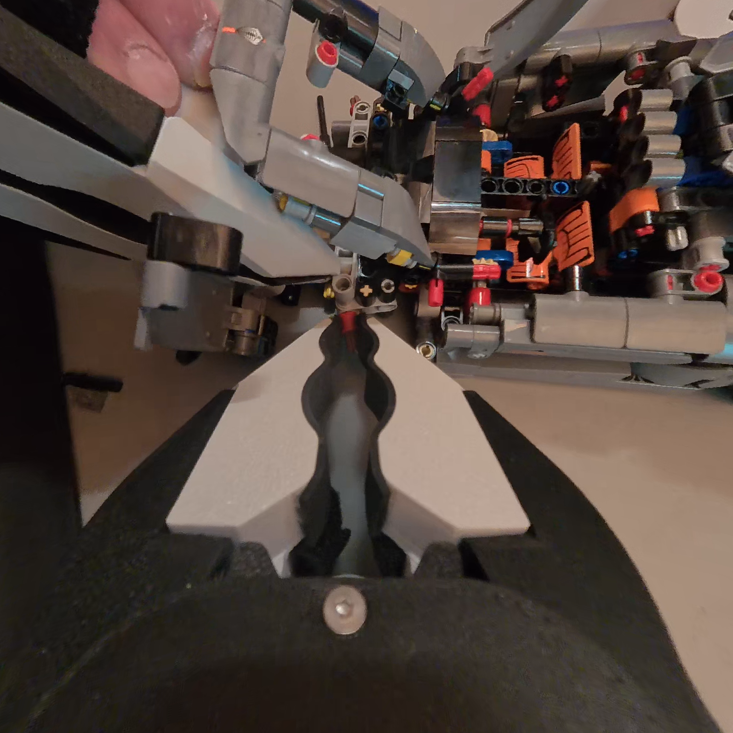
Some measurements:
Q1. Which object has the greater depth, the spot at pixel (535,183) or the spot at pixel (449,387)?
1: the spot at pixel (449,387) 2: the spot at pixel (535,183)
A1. 2: the spot at pixel (535,183)

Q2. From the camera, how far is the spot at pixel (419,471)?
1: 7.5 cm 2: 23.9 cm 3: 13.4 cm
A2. 1: 7.5 cm

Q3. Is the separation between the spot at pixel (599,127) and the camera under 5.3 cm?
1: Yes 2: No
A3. 2: No

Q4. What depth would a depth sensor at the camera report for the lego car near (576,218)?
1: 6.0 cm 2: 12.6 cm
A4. 2: 12.6 cm

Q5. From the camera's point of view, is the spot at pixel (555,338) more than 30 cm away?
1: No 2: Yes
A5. 1: No

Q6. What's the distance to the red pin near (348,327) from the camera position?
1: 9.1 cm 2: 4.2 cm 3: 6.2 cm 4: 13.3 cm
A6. 4: 13.3 cm

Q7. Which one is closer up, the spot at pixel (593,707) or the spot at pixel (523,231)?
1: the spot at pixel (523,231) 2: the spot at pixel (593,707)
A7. 2: the spot at pixel (593,707)

